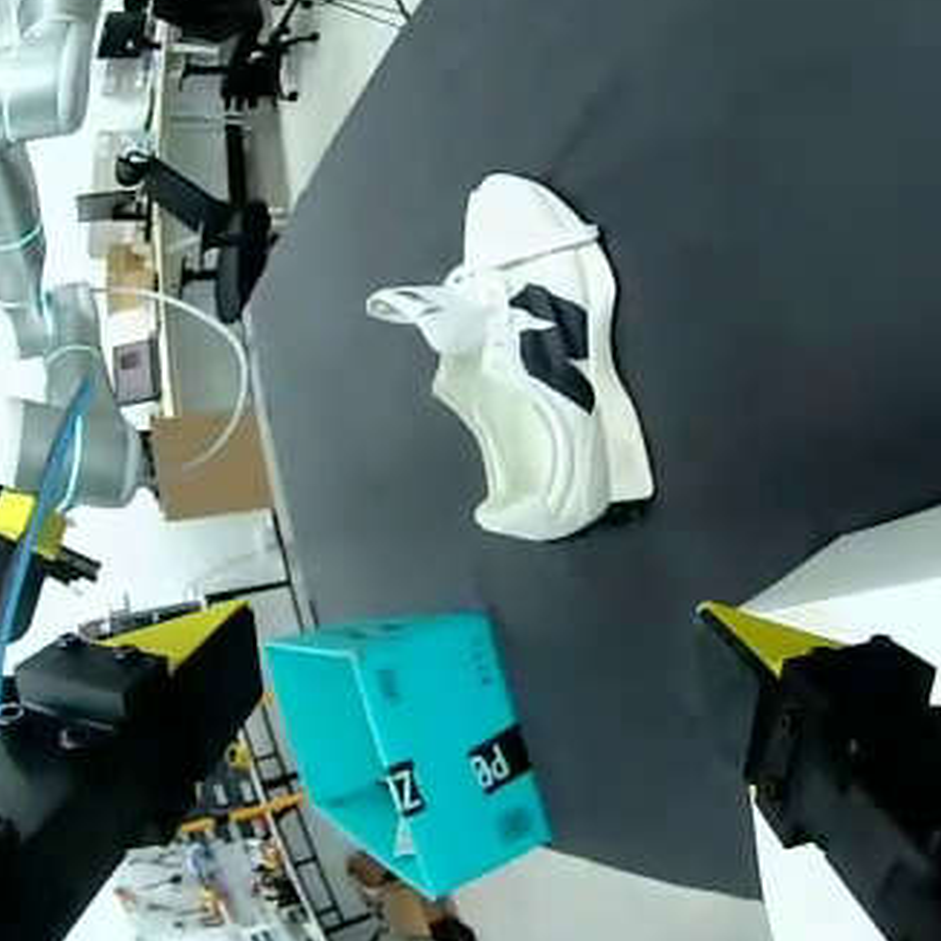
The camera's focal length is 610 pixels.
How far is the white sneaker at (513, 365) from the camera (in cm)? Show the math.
Real span ≈ 14.2 cm
Opposite edges: (442, 402), (613, 313)
Apparent span = √((613 - 442)² + (402 - 313)²) = 193 px
Depth = focal length · real span / apparent span = 610 · 14.2 / 193 = 44.9 cm
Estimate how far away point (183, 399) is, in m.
3.147
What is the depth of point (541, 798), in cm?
54.9
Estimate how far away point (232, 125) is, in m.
4.017
